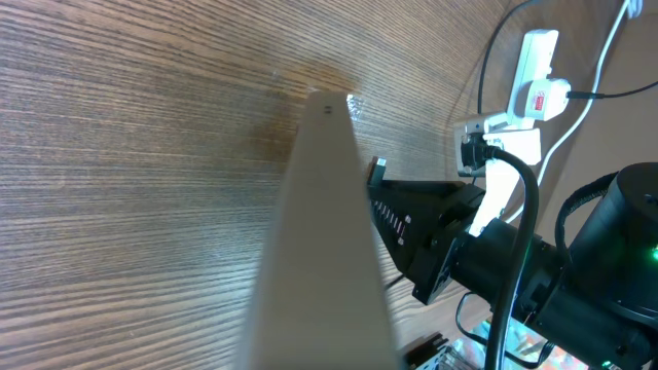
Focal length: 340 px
Question: Is the gap between the camera and the spot at pixel [94, 323] smaller than 78 mm? Reply YES or NO.
Answer: NO

Question: what depth is the socket at [534, 60] at
Tell me briefly.
Answer: The camera is 412 mm from the socket at [534, 60].

Question: Calculate the distance from the socket at [534, 60] to the spot at pixel [47, 164]. Tell me briefly.
Answer: About 488 mm apart.

